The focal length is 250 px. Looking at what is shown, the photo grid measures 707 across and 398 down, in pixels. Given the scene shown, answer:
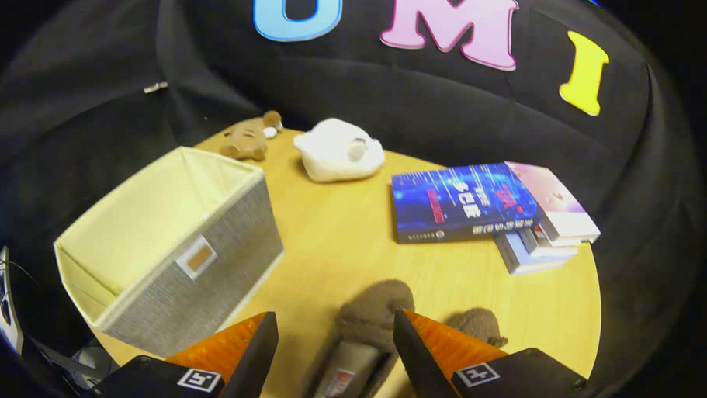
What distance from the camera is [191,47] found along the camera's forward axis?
670 millimetres

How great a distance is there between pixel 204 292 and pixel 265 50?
31.64 inches

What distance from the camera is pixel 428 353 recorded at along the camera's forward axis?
0.089m

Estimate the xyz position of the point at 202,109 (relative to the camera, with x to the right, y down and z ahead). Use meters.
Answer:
(-0.610, -0.440, 0.859)

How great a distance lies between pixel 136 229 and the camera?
28.2 centimetres

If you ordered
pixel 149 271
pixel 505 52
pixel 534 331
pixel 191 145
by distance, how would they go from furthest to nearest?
pixel 191 145 → pixel 505 52 → pixel 534 331 → pixel 149 271

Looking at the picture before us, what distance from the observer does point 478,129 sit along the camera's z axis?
0.628 meters

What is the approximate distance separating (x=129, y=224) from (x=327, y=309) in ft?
1.089

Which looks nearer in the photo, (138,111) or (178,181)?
(178,181)

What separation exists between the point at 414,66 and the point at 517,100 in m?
0.295

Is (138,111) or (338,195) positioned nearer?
(338,195)

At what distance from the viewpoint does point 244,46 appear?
2.143 feet

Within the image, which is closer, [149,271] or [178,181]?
[149,271]

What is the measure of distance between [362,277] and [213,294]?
216 millimetres

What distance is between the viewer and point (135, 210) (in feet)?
0.906

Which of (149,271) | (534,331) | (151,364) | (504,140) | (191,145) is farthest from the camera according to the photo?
(191,145)

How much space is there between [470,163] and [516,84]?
1.018 ft

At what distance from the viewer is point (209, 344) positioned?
8.7 centimetres

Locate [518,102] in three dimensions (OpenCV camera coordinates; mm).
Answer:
(449, -303, 534)

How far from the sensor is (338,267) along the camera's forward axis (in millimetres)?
379

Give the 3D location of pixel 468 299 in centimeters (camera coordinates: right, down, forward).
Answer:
(17.7, 17.1, 32.9)

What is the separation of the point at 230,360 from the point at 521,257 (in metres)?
0.441

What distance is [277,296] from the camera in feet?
1.070
